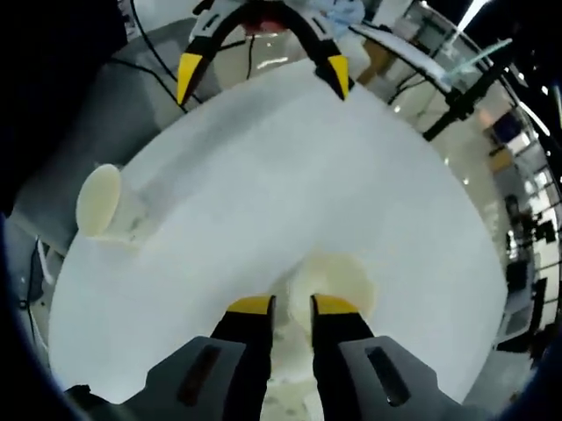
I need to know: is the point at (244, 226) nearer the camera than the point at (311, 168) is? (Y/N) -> Y.
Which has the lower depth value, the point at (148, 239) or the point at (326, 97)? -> The point at (148, 239).
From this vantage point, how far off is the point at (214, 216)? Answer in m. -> ~0.207 metres.
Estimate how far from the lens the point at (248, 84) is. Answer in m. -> ~0.290 metres.
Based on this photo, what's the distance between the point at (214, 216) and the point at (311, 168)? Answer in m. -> ~0.142 metres.
